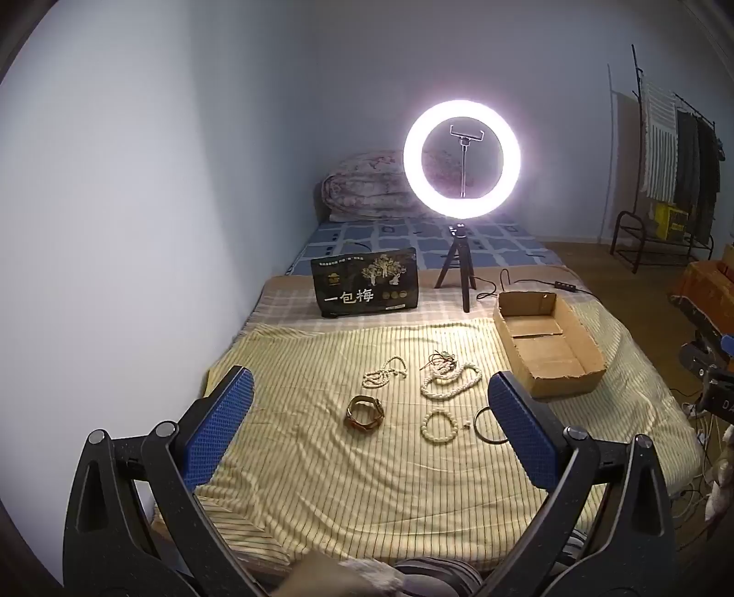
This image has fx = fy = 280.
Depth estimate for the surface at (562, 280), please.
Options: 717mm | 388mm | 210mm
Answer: 717mm
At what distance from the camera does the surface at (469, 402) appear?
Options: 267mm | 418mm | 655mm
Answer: 418mm
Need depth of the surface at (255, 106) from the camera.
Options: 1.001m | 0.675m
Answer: 0.675m
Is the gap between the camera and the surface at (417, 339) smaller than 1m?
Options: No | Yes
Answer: Yes
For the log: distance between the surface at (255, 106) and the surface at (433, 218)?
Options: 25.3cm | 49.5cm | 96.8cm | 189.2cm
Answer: 96.8cm
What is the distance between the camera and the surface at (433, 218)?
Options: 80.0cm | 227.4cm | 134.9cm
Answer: 134.9cm
